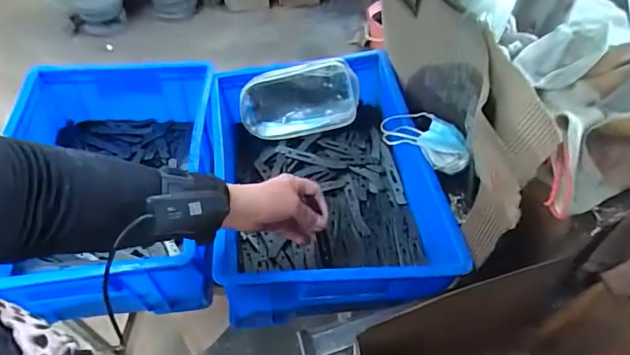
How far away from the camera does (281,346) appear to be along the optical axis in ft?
3.881

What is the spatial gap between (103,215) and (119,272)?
181 millimetres

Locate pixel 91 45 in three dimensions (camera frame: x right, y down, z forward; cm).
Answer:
(-110.3, -65.3, 216.8)

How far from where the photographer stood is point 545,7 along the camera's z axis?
0.508 meters

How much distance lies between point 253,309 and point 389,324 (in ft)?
0.791

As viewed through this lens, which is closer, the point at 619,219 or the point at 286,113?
the point at 619,219

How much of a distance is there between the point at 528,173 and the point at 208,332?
89.3cm

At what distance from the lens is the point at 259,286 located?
49.7 cm

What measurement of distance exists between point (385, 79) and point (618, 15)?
353 mm

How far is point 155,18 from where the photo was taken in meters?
2.090

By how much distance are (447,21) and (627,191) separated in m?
0.260

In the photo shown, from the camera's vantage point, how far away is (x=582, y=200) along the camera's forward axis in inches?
15.39

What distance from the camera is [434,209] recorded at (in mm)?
680

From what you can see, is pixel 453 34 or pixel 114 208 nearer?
pixel 114 208

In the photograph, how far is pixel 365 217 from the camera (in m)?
0.659

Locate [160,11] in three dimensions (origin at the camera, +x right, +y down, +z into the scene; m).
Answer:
(-0.737, -0.789, 2.089)

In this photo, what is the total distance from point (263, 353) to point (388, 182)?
0.703 meters

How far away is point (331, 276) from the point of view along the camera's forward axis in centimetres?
49.6

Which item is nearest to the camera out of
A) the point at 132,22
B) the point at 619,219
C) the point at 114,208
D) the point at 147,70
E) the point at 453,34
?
the point at 114,208

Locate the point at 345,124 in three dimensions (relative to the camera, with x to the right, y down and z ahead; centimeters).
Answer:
(5.1, -8.9, 74.6)

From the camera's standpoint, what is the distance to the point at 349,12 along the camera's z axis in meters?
1.929

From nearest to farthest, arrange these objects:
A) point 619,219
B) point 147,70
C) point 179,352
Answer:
1. point 619,219
2. point 147,70
3. point 179,352

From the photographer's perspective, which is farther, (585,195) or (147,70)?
(147,70)
